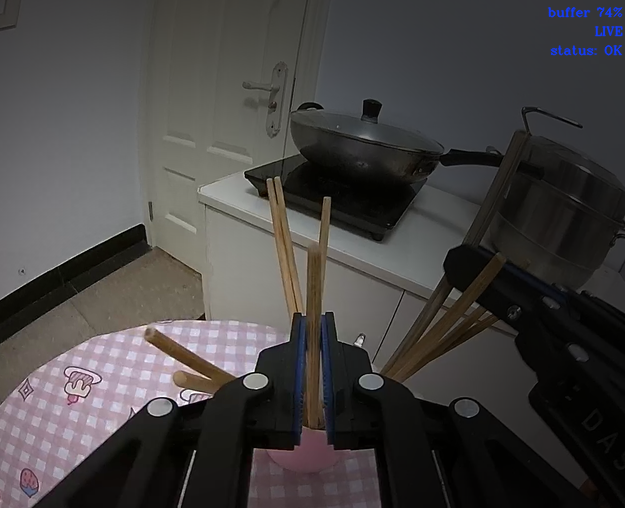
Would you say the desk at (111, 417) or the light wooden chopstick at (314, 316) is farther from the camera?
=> the desk
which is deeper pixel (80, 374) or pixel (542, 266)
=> pixel (542, 266)
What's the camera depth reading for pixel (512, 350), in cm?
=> about 36.2 centimetres
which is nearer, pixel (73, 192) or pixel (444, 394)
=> pixel (444, 394)
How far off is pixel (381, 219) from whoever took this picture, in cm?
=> about 45.4 centimetres
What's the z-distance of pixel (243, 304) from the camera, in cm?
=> about 59.3 centimetres
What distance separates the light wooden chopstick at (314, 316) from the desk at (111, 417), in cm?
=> about 26.8 centimetres
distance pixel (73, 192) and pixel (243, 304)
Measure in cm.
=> about 117.9 centimetres
